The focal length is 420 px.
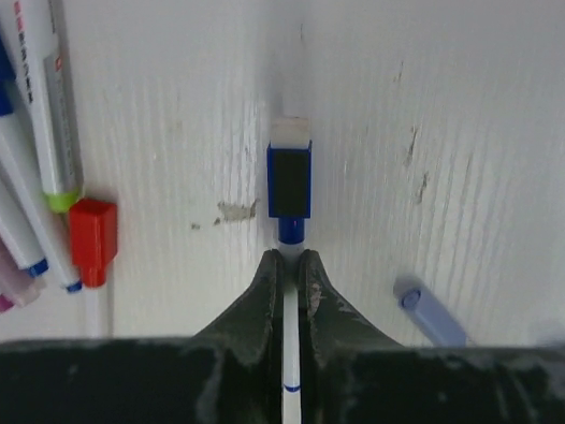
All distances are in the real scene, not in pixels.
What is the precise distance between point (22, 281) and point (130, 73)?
0.324 feet

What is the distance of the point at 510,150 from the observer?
0.436ft

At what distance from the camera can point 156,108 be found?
140 mm

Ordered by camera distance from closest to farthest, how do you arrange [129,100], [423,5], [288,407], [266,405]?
[266,405]
[288,407]
[423,5]
[129,100]

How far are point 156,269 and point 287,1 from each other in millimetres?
109

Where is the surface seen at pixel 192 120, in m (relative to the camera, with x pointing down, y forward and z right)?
(-0.030, 0.140, -0.030)

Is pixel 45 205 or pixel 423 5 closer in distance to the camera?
pixel 423 5

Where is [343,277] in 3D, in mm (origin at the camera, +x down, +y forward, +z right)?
(25, 160, 23)

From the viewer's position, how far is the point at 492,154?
13.4 cm

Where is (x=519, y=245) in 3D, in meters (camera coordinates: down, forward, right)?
(0.012, 0.147, 0.085)

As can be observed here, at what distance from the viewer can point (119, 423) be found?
0.031 meters

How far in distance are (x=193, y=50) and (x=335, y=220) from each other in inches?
2.90

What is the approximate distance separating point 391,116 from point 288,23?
43 millimetres

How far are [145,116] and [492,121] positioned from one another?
113 mm

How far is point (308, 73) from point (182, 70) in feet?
0.133

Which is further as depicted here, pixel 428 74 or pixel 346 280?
pixel 346 280

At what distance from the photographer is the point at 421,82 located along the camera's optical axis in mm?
127

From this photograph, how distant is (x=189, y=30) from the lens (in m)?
0.128

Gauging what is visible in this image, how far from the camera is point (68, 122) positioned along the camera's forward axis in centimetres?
14.5

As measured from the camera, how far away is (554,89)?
123mm

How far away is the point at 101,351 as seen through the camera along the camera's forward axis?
3.4 centimetres

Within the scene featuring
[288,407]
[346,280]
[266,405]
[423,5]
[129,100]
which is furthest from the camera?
[346,280]

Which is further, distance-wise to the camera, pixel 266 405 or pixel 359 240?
pixel 359 240
